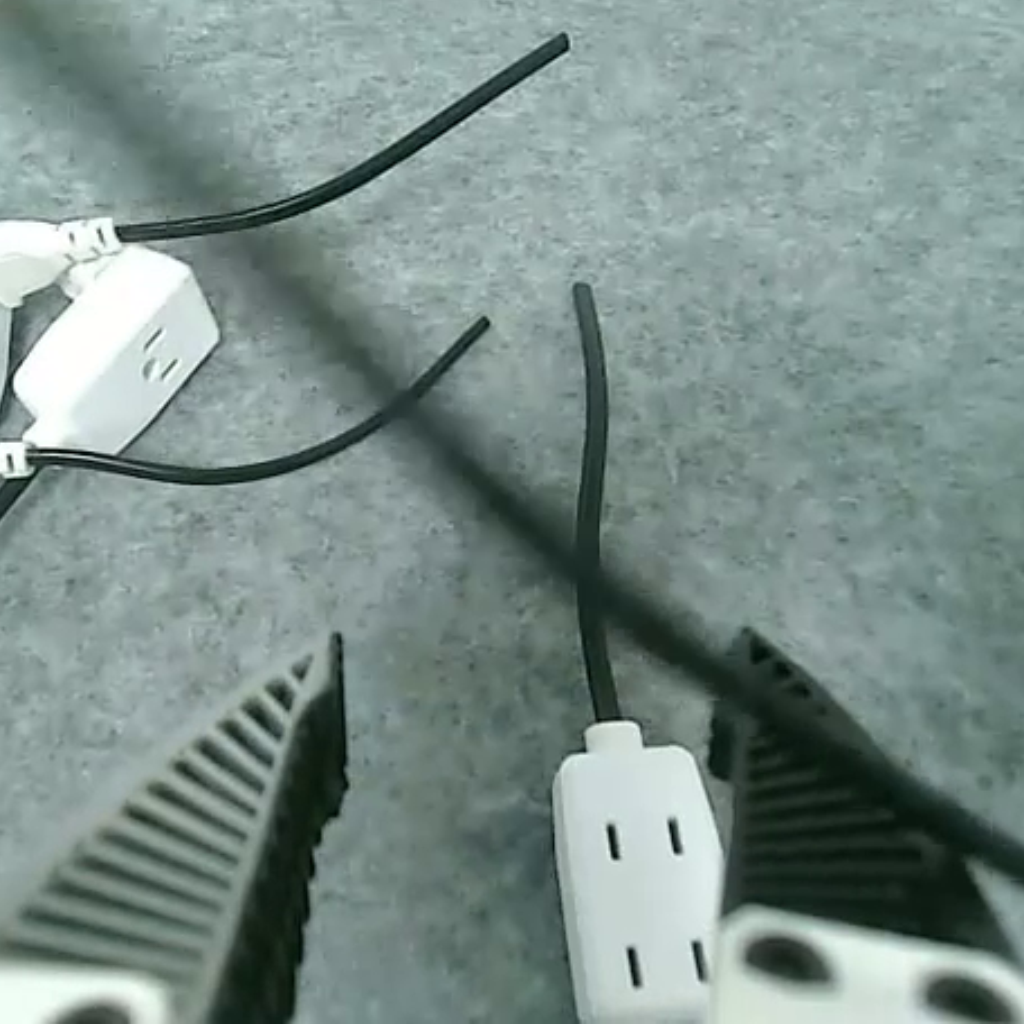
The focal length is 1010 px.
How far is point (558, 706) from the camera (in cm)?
22.6
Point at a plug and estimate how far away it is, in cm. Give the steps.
Position in the image: (135, 328)
Opposite edges: (68, 446), (170, 259)
Span in the image = √((170 − 68)² + (446 − 259)²) = 213 px
Real span ≈ 5.2 cm
Depth = focal length × real span ÷ span in the image = 1010 × 5.2 ÷ 213 = 24.7 cm
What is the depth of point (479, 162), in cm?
30.9
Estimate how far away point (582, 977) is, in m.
0.184
